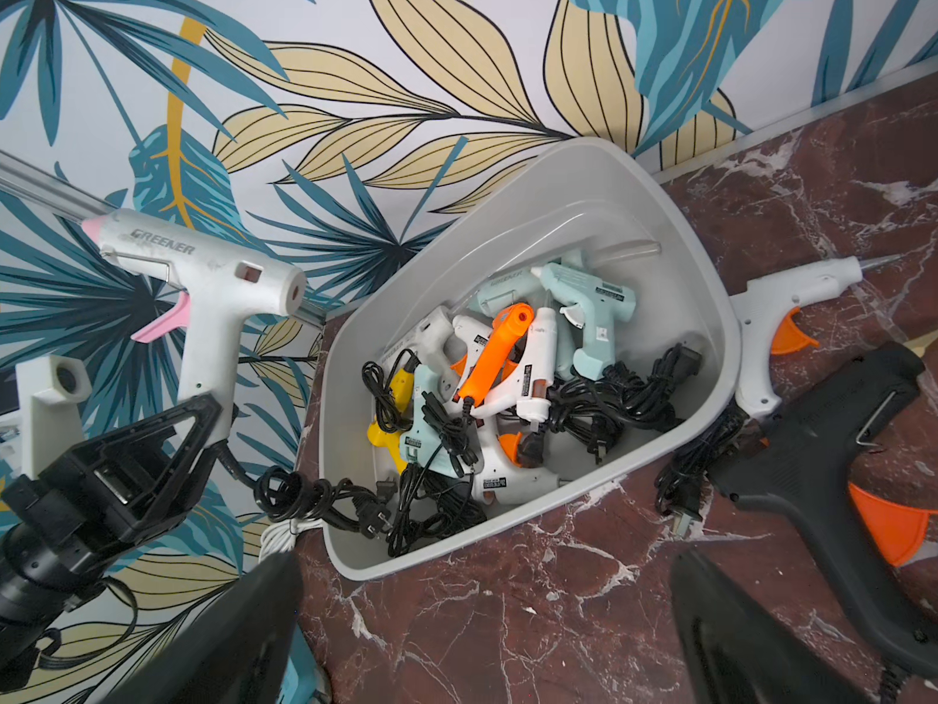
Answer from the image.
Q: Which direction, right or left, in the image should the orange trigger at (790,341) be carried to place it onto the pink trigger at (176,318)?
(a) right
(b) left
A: b
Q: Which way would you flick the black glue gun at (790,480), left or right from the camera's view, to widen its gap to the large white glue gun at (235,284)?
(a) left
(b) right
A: b
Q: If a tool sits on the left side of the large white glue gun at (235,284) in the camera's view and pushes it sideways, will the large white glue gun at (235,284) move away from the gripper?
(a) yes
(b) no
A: b
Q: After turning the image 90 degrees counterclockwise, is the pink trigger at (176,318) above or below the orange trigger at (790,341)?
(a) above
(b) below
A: b
